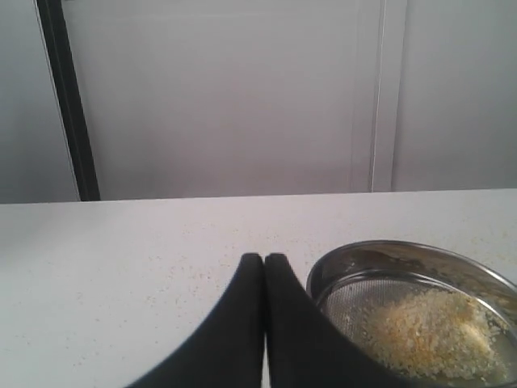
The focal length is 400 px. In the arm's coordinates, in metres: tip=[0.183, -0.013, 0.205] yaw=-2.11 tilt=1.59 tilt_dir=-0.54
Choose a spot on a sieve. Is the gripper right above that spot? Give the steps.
Sieve: pixel (361, 275)
Going straight down, the gripper lands: below the picture
Gap right in the picture ~ 0.125 m
Gap up in the picture ~ 0.301 m
Picture right, in the arm's axes = (cos(yaw), sin(yaw)) = (cos(-2.11), sin(-2.11)) = (-0.513, -0.858)
Picture up, in the arm's axes = (-sin(yaw), cos(yaw)) = (0.858, -0.513)
Move = gap right * picture right + gap up * picture up = 0.125 * (-0.513, -0.858) + 0.301 * (0.858, -0.513) = (0.194, -0.262) m
New position = tip + move = (0.183, -0.013) + (0.194, -0.262) = (0.377, -0.275) m
Distance to move = sqrt(0.194**2 + (-0.262)**2) = 0.326 m
Lined up (within 0.02 m)? 0.326 >= 0.02, so no
